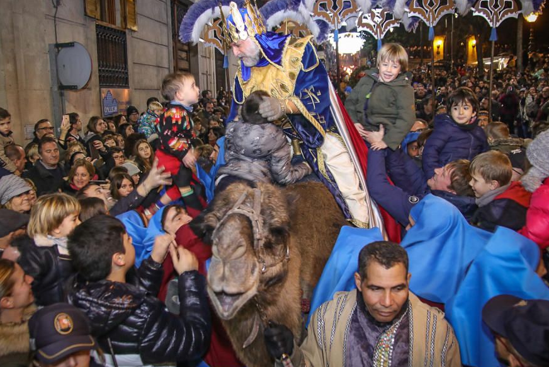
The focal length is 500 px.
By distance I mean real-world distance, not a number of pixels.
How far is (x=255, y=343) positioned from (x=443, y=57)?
187 ft

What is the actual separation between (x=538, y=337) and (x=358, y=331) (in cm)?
82

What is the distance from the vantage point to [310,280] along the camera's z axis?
311 centimetres

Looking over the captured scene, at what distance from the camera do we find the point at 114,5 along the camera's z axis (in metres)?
14.3

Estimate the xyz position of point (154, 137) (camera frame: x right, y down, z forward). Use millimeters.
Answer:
(-2145, -827, 8821)

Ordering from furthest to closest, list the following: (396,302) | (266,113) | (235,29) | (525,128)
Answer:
(525,128) > (235,29) > (266,113) > (396,302)

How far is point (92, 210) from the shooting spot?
4.09m

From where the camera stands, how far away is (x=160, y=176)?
4498 millimetres

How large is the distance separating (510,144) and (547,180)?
377cm

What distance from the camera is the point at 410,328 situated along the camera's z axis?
2.42m

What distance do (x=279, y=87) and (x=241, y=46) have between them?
45 centimetres

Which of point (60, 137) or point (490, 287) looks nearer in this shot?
point (490, 287)

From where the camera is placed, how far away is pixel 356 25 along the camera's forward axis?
1085cm

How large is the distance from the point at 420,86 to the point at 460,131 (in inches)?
356

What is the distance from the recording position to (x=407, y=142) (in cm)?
654

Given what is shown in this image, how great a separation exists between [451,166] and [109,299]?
294cm

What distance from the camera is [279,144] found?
3461 millimetres

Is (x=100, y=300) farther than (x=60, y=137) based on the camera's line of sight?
No

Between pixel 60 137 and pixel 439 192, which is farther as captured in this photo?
pixel 60 137

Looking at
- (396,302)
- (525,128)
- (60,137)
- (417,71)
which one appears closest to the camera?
(396,302)

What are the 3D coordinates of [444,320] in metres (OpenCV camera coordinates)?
(0.85, 0.68, 2.50)

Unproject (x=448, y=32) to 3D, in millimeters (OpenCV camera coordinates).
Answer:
(17786, -15416, 51261)

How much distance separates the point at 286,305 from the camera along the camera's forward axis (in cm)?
267
